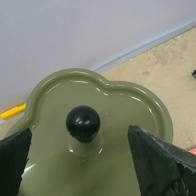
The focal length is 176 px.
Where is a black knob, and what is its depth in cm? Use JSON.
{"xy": [83, 122], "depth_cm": 14.4}
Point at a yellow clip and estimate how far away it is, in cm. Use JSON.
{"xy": [13, 111], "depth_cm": 49.8}
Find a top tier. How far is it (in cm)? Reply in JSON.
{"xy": [120, 106], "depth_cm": 22.6}
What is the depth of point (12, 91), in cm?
46.0
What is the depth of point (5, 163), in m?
0.098
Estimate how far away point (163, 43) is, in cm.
60.2
